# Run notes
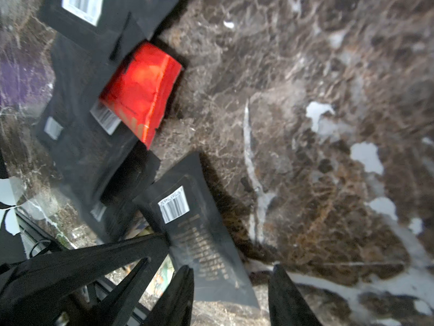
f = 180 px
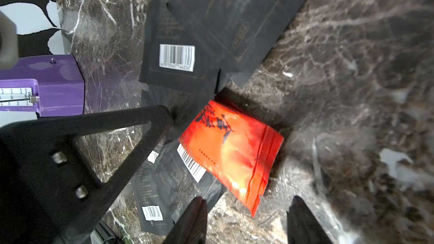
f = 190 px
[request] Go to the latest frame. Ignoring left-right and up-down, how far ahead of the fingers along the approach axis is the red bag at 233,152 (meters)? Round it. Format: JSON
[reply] {"estimate_m": 0.03}
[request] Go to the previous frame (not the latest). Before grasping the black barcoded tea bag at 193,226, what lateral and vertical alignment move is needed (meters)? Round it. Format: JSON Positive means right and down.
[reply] {"right_m": -0.02, "down_m": 0.00}
